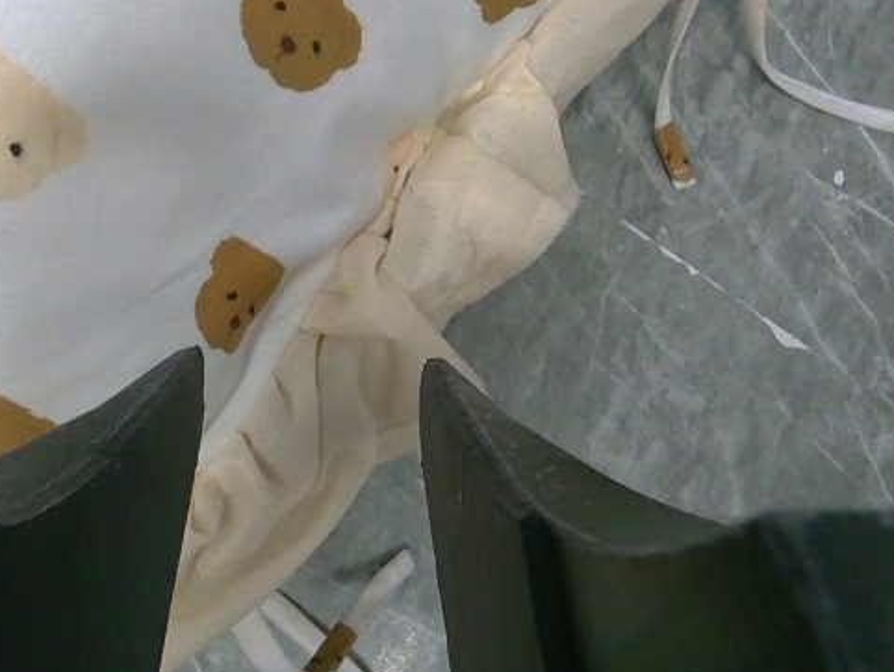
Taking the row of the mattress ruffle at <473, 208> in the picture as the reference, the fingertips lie below it.
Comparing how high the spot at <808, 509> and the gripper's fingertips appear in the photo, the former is lower.
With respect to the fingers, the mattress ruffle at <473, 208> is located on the right.
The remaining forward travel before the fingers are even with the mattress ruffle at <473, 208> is 9.2 cm.
